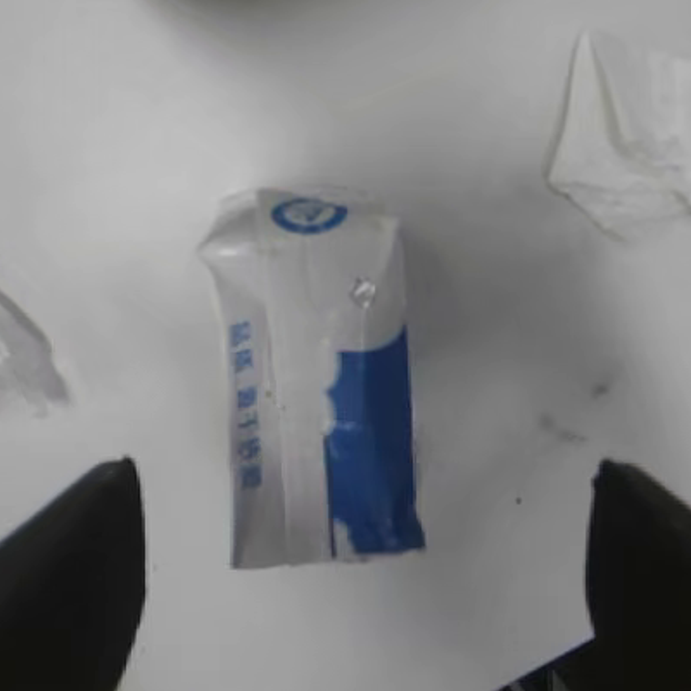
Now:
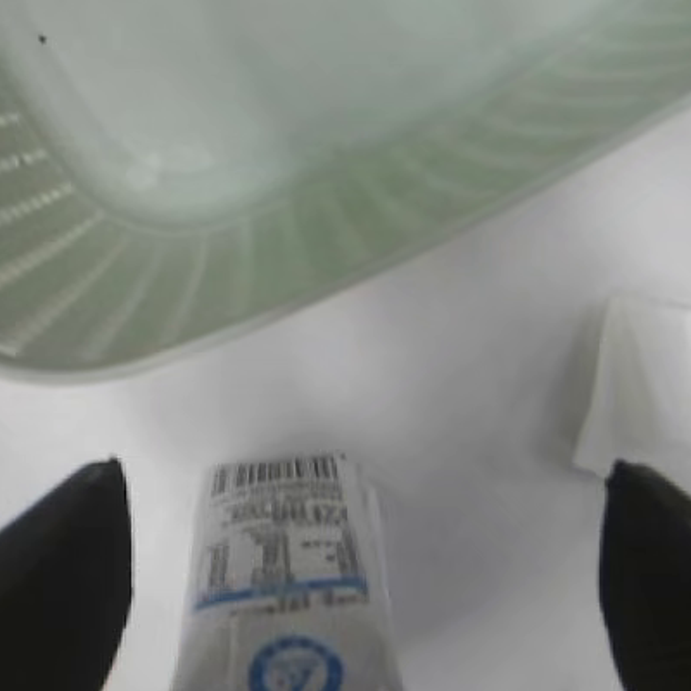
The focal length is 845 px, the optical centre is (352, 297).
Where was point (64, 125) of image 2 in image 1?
out of view
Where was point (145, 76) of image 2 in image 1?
out of view
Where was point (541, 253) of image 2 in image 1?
out of view
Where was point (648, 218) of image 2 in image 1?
out of view
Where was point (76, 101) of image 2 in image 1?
out of view
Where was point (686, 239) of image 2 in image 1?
out of view
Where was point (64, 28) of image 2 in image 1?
out of view
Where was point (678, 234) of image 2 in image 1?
out of view
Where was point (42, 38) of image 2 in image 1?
out of view
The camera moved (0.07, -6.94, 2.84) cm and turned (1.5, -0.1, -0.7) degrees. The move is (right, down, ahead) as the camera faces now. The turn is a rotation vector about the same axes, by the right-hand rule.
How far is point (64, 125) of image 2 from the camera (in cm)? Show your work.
In image 1: out of view, so can't triangulate
Depth by eye ≈ 21.0 cm
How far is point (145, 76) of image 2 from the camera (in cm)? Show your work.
In image 1: out of view, so can't triangulate
Depth by eye ≈ 21.0 cm
